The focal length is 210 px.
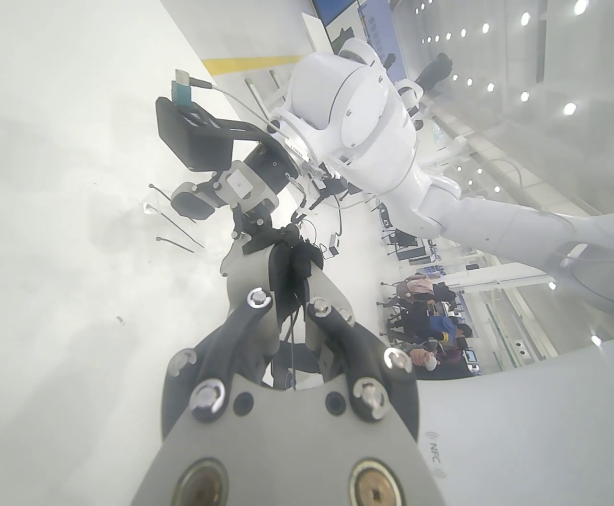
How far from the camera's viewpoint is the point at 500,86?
4234mm

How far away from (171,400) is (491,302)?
555.0 centimetres

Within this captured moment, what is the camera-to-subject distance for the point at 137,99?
0.343 metres

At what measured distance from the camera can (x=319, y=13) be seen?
4201 mm

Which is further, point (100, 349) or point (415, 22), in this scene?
point (415, 22)

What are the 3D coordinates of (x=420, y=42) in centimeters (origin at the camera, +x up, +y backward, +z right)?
(464.3, -475.0, 279.2)

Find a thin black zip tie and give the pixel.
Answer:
(293,335)

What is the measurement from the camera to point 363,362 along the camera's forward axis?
0.069 meters

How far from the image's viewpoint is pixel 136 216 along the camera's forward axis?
0.297 metres

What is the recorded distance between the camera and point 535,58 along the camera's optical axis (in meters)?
3.579

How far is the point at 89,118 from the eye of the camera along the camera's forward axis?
28.1 centimetres

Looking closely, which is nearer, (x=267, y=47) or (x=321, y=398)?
(x=321, y=398)

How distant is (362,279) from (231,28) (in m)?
3.066

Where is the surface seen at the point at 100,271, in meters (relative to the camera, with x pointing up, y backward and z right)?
(-0.024, -0.249, -0.226)

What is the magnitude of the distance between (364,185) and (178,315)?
1.113 feet

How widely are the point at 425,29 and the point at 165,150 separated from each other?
7232 mm

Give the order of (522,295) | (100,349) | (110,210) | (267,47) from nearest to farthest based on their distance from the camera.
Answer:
(100,349), (110,210), (267,47), (522,295)

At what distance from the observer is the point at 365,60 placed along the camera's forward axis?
0.749ft
